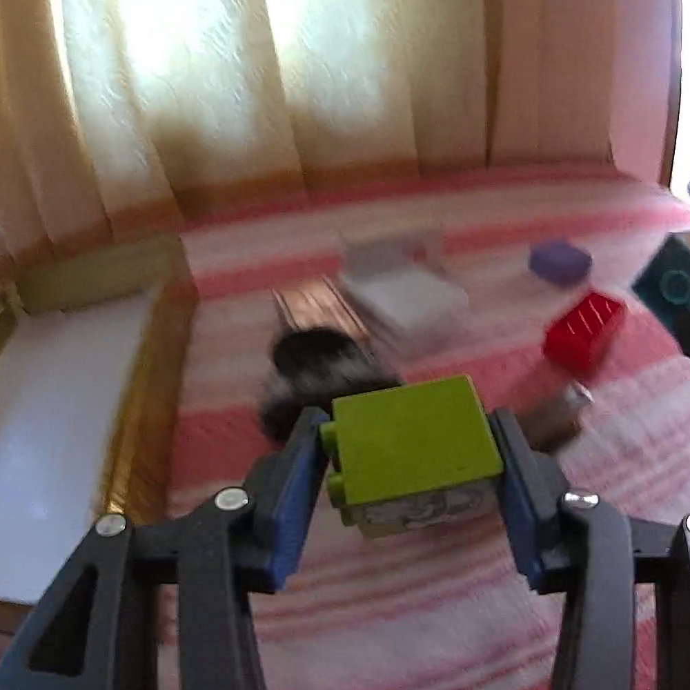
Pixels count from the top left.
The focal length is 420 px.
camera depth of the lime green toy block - 9.7 cm
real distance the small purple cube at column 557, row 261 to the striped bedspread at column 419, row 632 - 26.6 cm
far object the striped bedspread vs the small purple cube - the small purple cube
